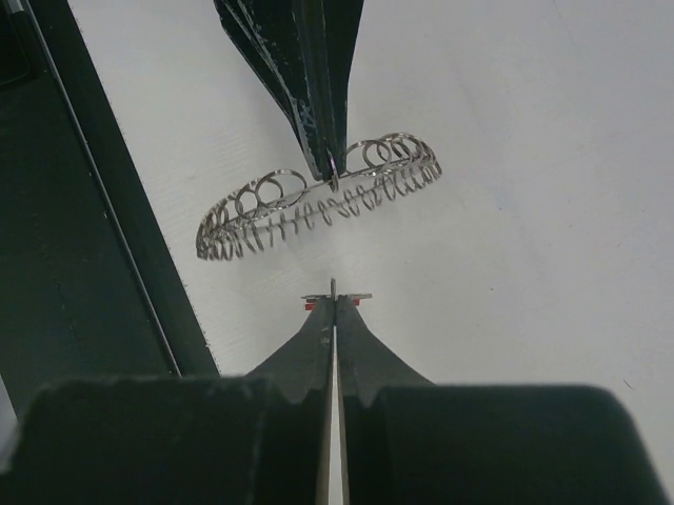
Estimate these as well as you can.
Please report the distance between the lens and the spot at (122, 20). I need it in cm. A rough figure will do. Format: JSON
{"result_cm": 38}
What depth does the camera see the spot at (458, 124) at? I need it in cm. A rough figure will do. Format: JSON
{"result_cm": 39}
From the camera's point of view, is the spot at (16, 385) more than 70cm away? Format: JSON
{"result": false}
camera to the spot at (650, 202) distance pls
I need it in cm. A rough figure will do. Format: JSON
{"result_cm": 40}
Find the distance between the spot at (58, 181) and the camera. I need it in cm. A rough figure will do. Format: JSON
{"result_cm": 36}
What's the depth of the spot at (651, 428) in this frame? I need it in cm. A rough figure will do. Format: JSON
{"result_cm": 39}
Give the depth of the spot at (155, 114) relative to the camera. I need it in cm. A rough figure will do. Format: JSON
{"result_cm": 37}
